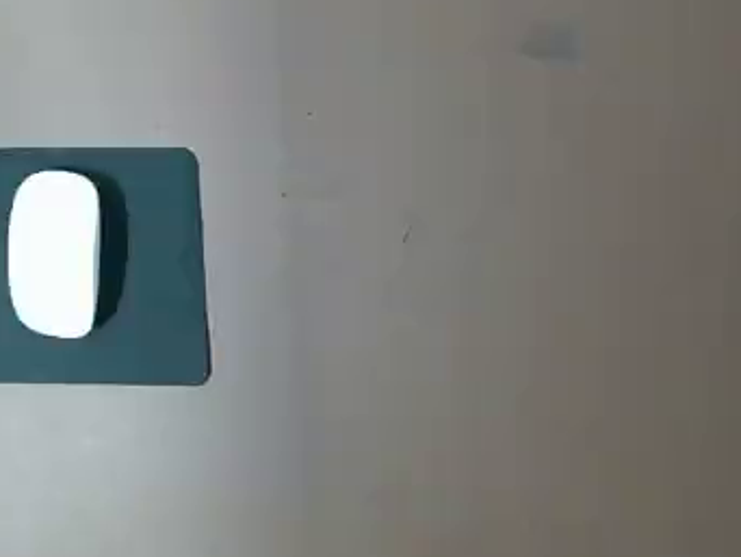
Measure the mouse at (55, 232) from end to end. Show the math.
True span ≈ 11.3 cm
Edge pixels: (55, 170), (55, 337)
Span in the image = 337 - 170 = 167 px
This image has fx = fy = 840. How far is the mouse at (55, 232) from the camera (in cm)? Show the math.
Depth = focal length * true span / span in the image = 840 * 11.3 / 167 = 56.8 cm
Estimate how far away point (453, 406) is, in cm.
57.5
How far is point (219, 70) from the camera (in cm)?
54.9
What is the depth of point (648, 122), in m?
0.54
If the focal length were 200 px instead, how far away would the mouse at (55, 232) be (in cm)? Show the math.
Depth = focal length * true span / span in the image = 200 * 11.3 / 167 = 13.5 cm
